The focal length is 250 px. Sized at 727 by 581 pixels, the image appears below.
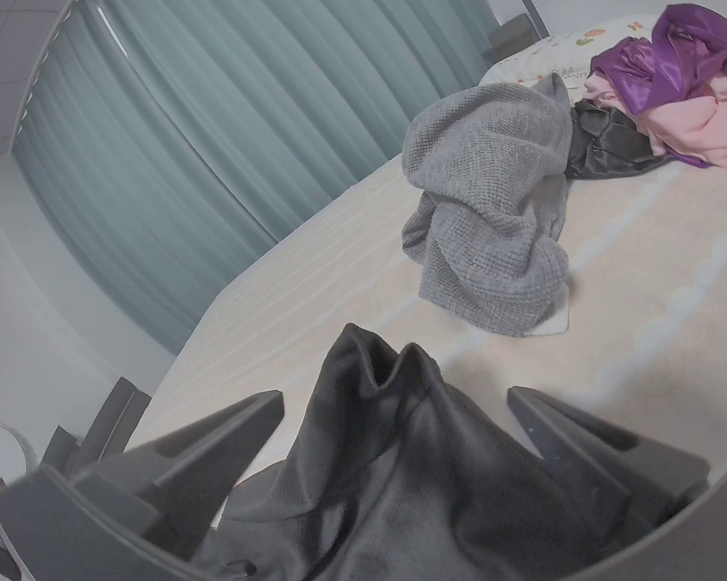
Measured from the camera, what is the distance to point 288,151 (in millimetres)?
1191

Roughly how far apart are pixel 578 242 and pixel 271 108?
1.411 meters

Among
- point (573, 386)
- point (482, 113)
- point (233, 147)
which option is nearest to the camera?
point (573, 386)

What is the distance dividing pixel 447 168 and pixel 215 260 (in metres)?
1.749

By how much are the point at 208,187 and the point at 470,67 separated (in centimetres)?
160.3

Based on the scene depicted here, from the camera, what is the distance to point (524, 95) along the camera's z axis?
0.520 ft

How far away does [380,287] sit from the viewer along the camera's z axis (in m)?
0.284

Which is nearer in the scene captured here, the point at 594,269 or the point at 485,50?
the point at 594,269

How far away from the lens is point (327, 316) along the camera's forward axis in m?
0.318

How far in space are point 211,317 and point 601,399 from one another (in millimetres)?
1090

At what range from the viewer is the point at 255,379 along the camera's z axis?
1.062 feet

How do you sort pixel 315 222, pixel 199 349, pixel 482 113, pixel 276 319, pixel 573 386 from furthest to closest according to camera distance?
1. pixel 315 222
2. pixel 199 349
3. pixel 276 319
4. pixel 482 113
5. pixel 573 386

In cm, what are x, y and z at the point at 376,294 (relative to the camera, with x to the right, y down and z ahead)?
(1.5, 0.5, 28.1)

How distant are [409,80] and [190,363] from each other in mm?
1475

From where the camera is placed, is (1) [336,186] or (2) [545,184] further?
(1) [336,186]

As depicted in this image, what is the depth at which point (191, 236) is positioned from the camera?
146.0 centimetres

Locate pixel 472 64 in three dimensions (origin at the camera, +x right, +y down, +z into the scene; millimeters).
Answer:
(554, -1184, 945)

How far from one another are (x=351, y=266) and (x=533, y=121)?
0.297 m

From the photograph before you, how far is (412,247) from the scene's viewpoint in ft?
0.932

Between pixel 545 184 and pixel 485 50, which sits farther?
pixel 485 50

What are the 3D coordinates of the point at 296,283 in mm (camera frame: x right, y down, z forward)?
(-133, -12, 497)

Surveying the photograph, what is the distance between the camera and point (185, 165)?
1.199 metres

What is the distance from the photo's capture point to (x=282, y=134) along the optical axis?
1.140m
